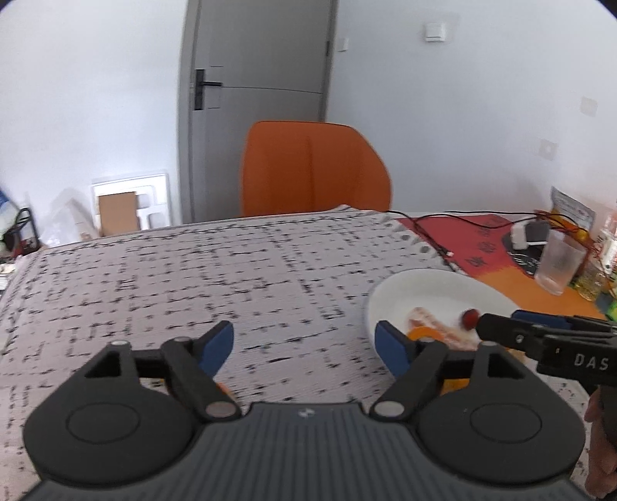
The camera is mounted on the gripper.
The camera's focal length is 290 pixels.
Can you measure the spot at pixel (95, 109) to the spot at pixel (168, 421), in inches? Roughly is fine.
68 in
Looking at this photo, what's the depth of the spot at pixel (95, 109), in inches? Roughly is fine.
That's 42 in.
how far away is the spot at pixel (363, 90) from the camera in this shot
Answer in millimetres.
Roughly 1278 mm.
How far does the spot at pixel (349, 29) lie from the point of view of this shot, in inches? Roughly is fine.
Maybe 49 in.
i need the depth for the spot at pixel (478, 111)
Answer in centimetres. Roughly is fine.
It's about 74 cm away.
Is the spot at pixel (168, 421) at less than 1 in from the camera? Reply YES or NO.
NO.
